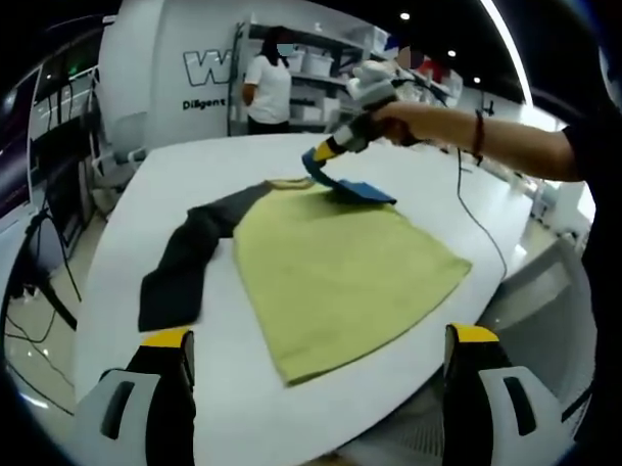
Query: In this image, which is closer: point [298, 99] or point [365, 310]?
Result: Point [365, 310]
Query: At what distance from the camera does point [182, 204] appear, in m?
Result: 0.410 m
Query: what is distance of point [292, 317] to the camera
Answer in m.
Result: 0.232 m
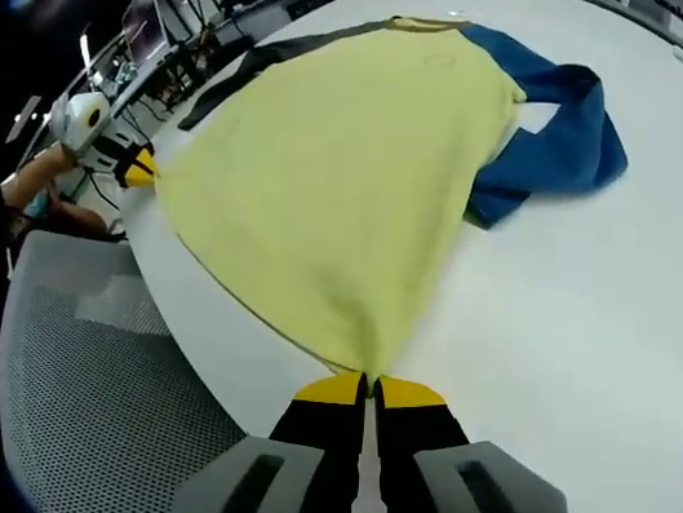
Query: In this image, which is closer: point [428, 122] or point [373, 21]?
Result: Point [428, 122]
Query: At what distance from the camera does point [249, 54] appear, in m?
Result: 0.335 m
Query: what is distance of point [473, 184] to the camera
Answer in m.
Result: 0.148 m
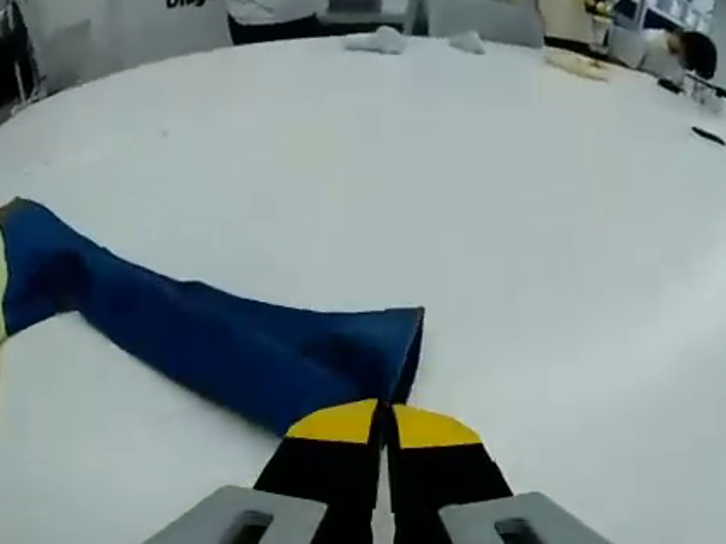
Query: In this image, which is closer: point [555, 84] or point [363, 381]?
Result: Point [363, 381]
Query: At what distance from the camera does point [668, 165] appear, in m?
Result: 0.347 m
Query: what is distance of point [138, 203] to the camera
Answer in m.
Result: 0.267 m
